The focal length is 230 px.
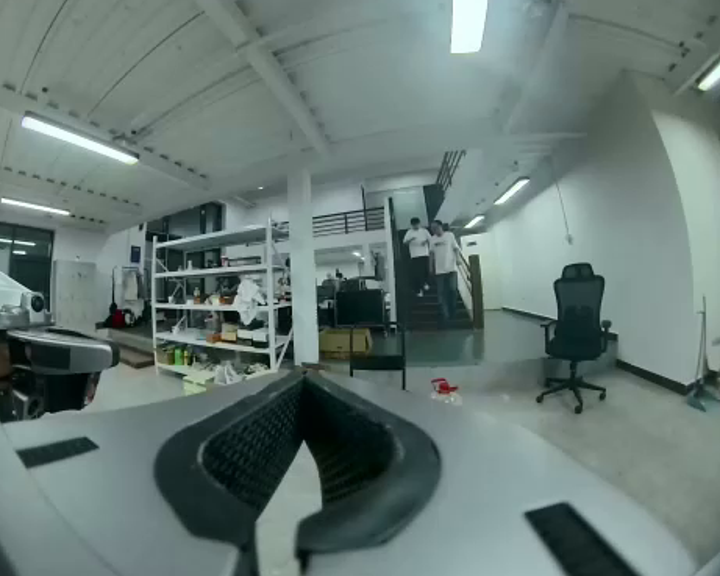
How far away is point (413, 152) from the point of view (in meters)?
2.431

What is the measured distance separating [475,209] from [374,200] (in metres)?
4.440

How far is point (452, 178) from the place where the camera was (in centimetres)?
498.8

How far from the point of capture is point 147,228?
468.6 cm

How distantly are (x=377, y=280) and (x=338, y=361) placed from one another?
2184mm

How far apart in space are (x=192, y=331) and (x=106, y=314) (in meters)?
3.680

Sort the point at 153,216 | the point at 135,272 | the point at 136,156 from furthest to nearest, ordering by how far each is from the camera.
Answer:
the point at 135,272 → the point at 153,216 → the point at 136,156

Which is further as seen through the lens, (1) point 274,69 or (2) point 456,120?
(2) point 456,120

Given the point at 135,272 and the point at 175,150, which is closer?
the point at 175,150

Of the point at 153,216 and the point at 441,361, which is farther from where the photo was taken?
the point at 153,216

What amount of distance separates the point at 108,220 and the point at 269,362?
5.182 meters

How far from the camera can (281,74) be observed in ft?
4.133

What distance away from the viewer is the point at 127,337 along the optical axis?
10.766ft

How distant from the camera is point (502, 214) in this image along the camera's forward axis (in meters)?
5.137

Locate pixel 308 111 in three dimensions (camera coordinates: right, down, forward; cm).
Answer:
(-41.5, -165.6, 180.6)

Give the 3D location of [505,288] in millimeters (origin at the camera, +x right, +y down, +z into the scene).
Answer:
(3514, 62, 5522)

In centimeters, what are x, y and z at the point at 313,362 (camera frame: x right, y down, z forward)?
(-52.0, 88.1, 266.9)

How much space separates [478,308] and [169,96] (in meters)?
5.050

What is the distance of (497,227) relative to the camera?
549.6cm

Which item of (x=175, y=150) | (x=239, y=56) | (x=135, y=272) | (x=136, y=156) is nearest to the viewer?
(x=239, y=56)

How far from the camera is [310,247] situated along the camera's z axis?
2680mm

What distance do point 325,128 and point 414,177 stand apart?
775.1 centimetres

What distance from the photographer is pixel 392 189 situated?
920.1cm
